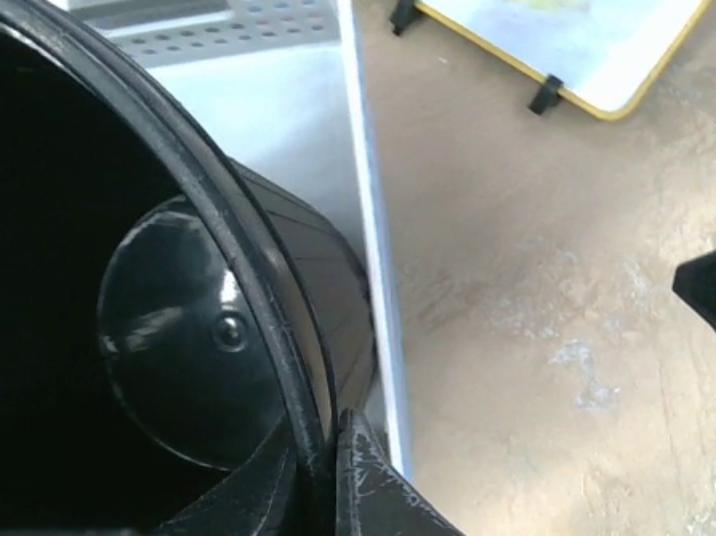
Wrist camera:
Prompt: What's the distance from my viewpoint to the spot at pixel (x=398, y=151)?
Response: 54.7 centimetres

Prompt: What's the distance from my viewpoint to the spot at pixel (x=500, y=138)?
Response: 53.8 centimetres

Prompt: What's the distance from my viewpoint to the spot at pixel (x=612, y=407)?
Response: 46.1 centimetres

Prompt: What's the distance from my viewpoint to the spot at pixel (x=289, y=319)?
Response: 11.2 centimetres

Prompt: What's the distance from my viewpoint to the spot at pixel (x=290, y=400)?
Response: 10.9 centimetres

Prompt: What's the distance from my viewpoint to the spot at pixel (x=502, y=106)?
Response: 54.7 centimetres

